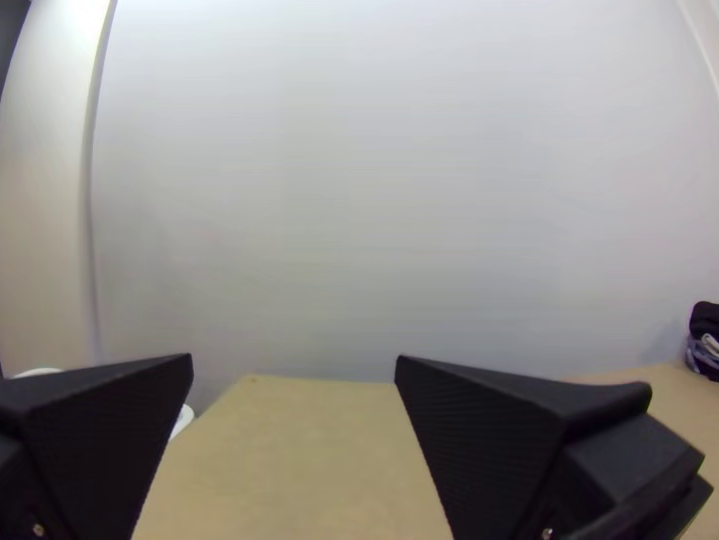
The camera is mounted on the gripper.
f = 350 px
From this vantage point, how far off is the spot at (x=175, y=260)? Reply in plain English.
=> Estimated at 62 cm.
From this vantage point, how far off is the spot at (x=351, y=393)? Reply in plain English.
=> Estimated at 51 cm.
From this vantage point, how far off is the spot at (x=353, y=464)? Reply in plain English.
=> Estimated at 32 cm.
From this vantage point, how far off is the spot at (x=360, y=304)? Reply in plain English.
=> Estimated at 61 cm.
